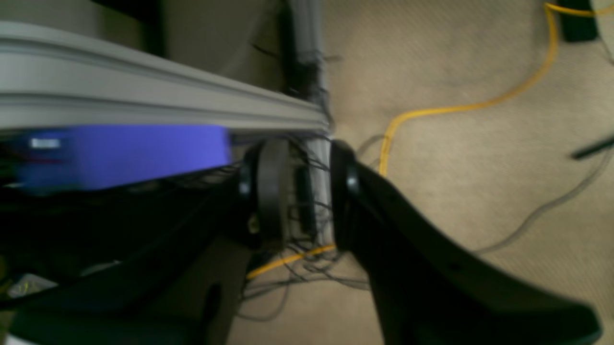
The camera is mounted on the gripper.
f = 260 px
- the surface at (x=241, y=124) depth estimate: 313 millimeters.
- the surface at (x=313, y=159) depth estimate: 690 millimeters.
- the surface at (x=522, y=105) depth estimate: 627 millimeters.
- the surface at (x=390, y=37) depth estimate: 691 millimeters.
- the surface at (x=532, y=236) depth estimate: 653 millimeters.
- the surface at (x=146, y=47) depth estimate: 865 millimeters.
